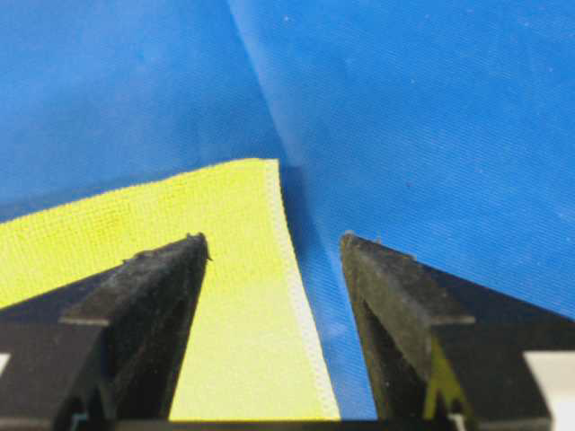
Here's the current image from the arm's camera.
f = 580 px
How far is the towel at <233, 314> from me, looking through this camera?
The towel at <233, 314> sits about 23.5 centimeters away.
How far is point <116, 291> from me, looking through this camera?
Point <116, 291> sits about 10.1 centimeters away.
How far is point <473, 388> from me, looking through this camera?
Point <473, 388> sits about 7.8 centimeters away.
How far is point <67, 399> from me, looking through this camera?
Point <67, 399> sits about 7.6 centimeters away.
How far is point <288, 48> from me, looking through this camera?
Point <288, 48> sits about 26.2 centimeters away.
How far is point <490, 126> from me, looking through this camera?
Point <490, 126> sits about 26.3 centimeters away.
